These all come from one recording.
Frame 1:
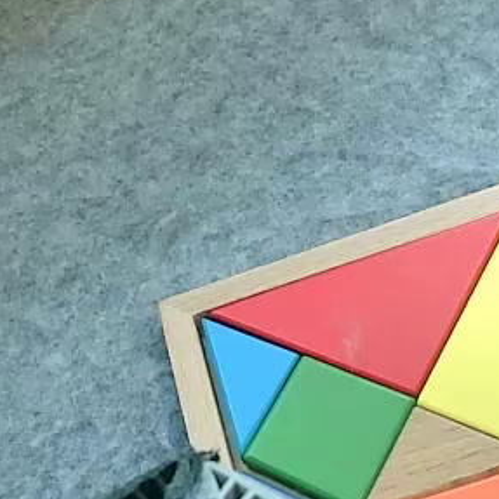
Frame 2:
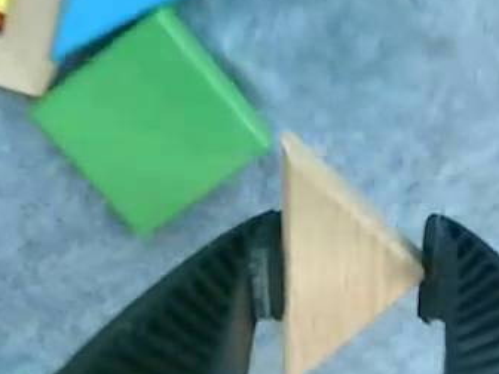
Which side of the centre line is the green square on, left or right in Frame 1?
Right.

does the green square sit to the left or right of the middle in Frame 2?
Left.

